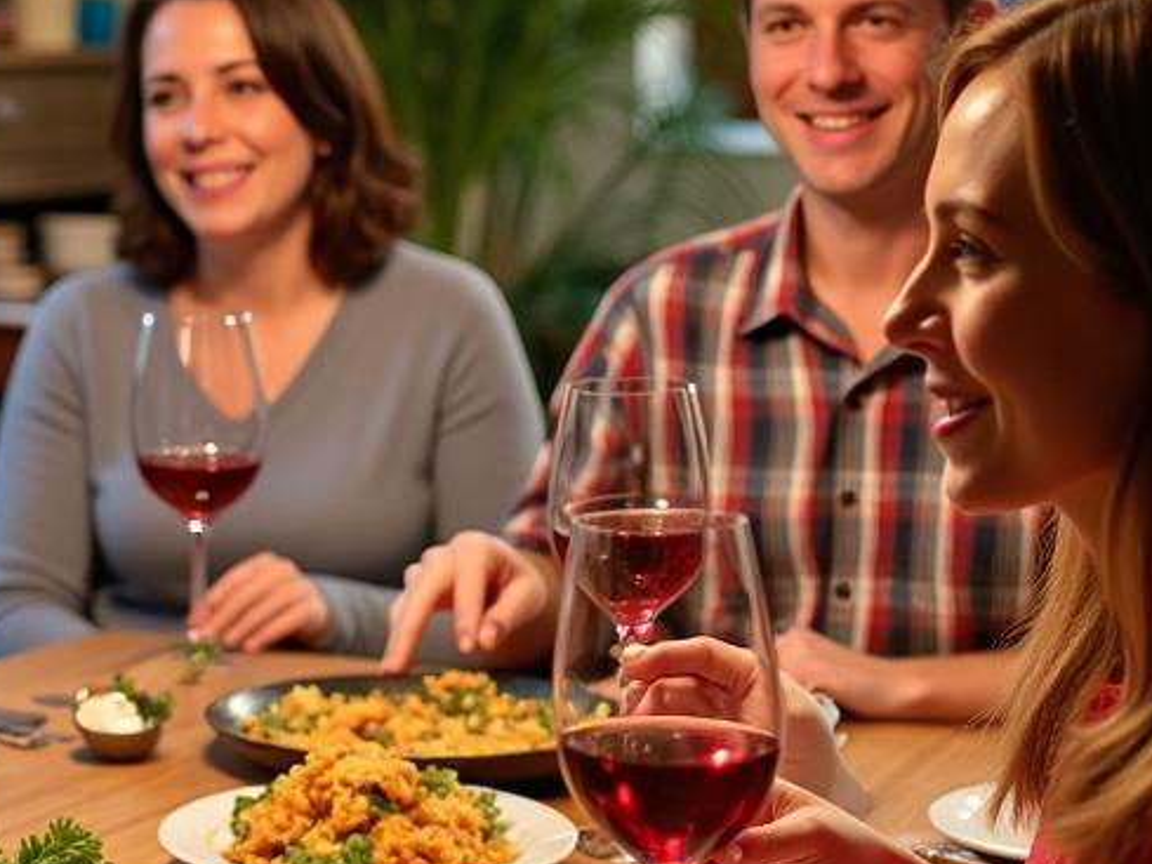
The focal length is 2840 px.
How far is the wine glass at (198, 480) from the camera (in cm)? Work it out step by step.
Opposite edges: (194, 310), (194, 645)
True span ≈ 29.7 cm
Span in the image = 645 − 310 = 335 px
Distance from the camera = focal length × true span / span in the image = 2840 × 29.7 / 335 = 251.8 cm
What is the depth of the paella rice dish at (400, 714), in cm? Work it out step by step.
Opposite edges: (252, 729), (551, 710)
True span ≈ 23.0 cm
Span in the image = √((551 − 252)² + (729 − 710)²) = 300 px
Distance from the camera = focal length × true span / span in the image = 2840 × 23.0 / 300 = 217.7 cm
